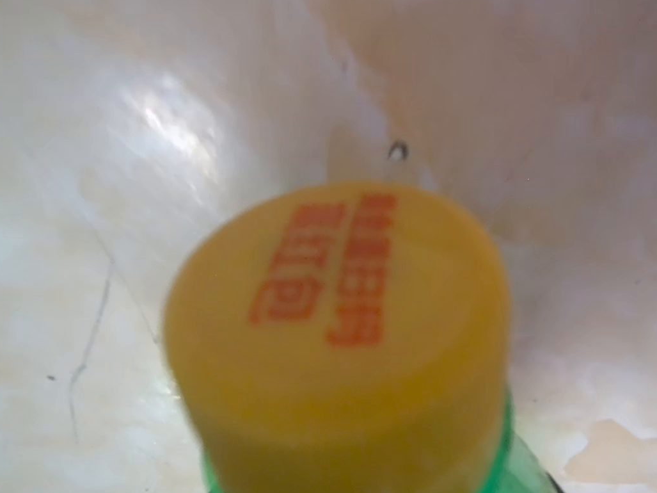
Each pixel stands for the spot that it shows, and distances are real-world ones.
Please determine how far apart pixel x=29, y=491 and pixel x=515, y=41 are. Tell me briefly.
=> Around 16.6 cm, point to point.
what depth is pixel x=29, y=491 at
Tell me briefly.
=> 13.5 cm or so.
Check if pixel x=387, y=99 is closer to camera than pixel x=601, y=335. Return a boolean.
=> True
